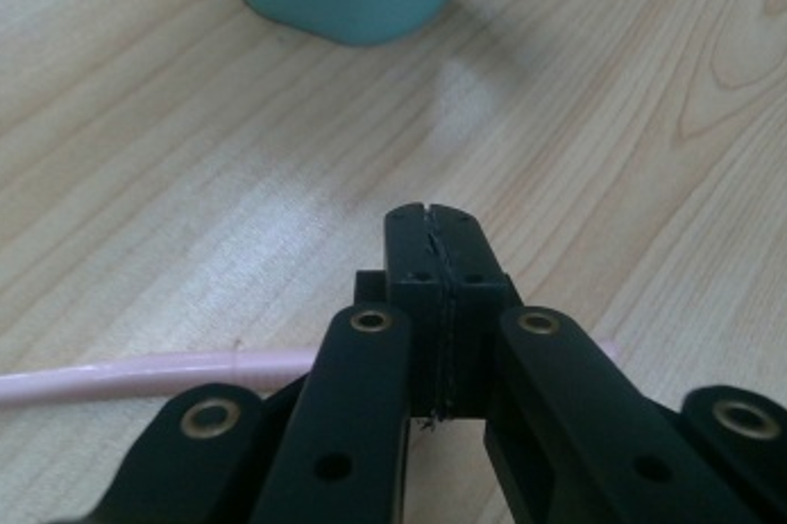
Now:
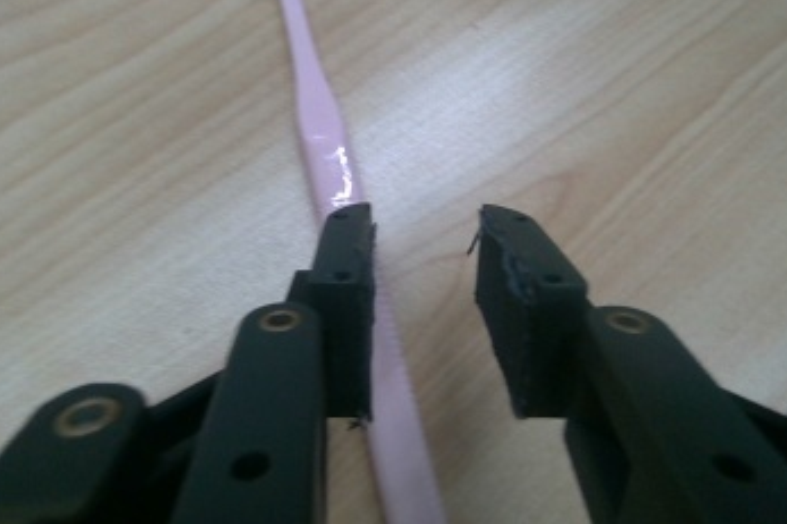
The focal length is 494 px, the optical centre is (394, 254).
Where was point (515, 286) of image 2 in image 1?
on the gripper
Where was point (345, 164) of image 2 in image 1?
out of view
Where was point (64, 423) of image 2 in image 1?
on the gripper
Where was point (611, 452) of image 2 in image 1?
on the gripper
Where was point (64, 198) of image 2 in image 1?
out of view
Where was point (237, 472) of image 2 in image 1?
on the gripper
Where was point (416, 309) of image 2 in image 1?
out of view
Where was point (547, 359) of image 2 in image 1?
on the gripper
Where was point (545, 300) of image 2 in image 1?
on the gripper
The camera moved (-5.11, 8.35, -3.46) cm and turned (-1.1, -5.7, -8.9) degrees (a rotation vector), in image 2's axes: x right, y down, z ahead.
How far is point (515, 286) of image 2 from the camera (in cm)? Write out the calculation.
Same point in image 1: it moves with the camera, so can't triangulate
Depth by eye: about 8.3 cm
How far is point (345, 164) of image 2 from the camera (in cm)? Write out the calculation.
Same point in image 1: out of view, so can't triangulate
Depth by eye: about 13.3 cm
